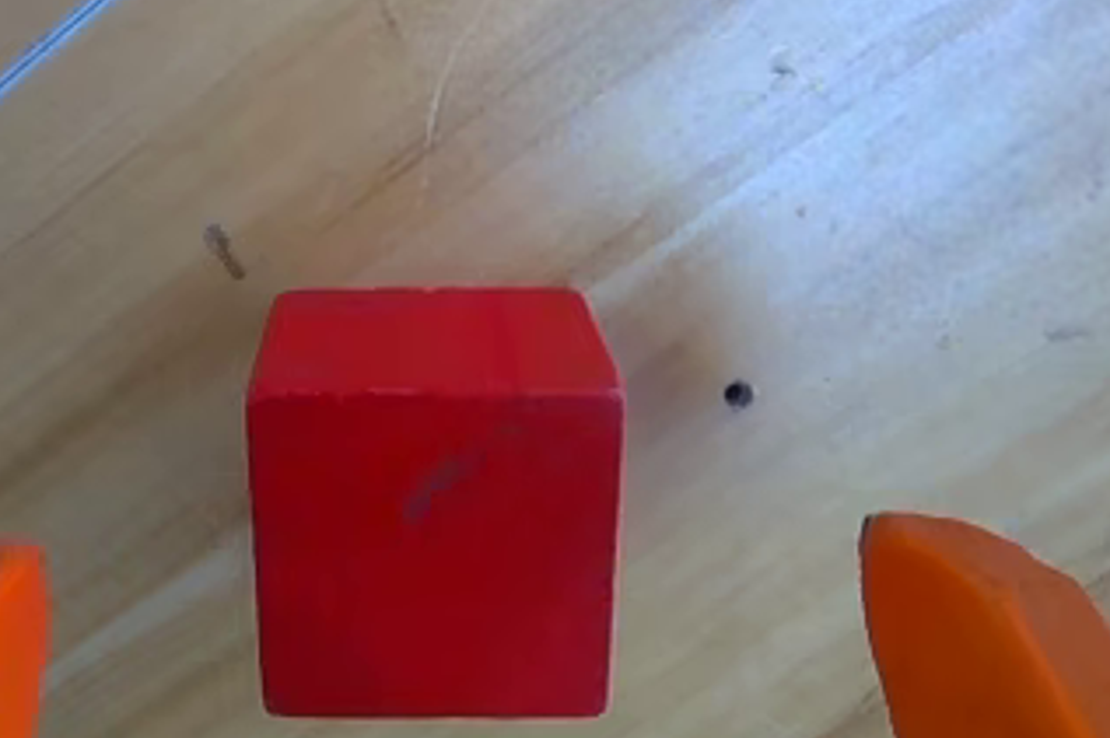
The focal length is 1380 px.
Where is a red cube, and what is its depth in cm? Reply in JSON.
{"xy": [432, 428], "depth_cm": 14.5}
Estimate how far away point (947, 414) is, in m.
0.19
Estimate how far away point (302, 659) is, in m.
0.16
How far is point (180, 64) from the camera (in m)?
0.17
